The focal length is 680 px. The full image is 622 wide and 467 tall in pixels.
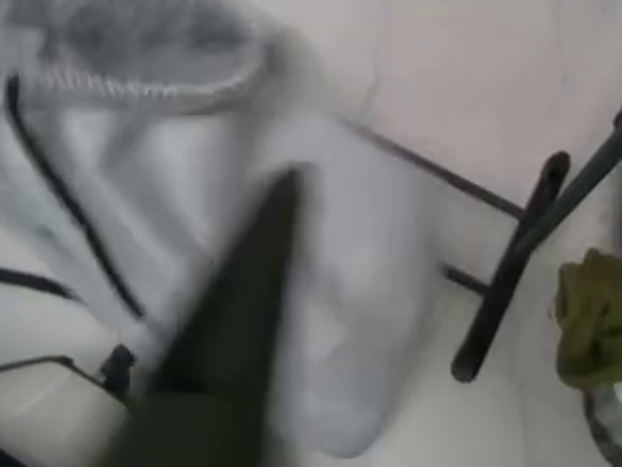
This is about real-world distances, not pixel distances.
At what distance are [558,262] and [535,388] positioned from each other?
20.4cm

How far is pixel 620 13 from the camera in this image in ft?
3.950

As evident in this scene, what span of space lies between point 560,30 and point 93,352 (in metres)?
0.959

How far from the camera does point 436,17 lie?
1211mm

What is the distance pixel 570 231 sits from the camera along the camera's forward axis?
1.069 meters

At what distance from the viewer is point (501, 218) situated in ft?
3.533

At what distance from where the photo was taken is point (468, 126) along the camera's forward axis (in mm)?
1137

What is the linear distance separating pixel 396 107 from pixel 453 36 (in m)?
0.184

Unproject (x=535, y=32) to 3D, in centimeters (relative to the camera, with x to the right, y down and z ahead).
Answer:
(41.3, -37.1, 119.5)

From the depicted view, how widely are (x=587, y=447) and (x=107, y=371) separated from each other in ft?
2.286

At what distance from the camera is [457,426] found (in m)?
0.984

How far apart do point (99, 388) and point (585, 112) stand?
2.890 feet

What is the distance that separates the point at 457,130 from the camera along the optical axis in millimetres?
1136

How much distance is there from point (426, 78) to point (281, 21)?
10.93 inches

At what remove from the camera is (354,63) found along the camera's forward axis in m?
1.184

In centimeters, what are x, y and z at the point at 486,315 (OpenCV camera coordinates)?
(26.7, 12.4, 100.9)

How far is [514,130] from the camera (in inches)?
44.60

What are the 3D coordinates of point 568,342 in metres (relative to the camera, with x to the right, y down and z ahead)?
(0.231, 0.098, 0.587)
